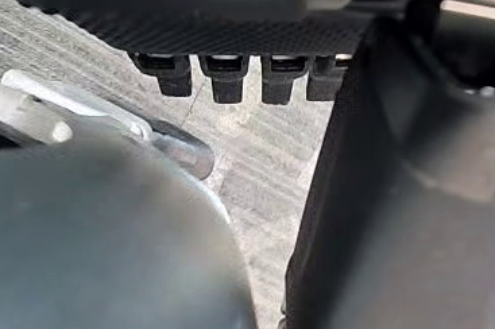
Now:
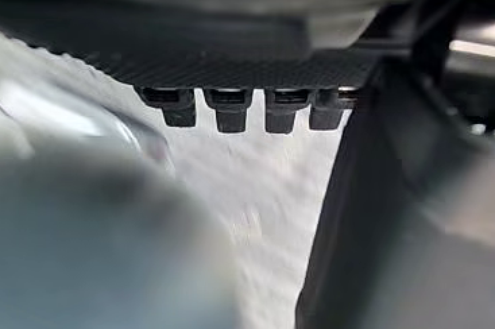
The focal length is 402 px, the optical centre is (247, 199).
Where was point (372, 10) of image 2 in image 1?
on the gripper
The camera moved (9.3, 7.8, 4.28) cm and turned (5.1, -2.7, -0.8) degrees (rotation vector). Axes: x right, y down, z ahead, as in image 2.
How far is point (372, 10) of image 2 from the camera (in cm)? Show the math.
Match in image 1: it moves with the camera, so can't triangulate
Depth by eye ≈ 4.9 cm
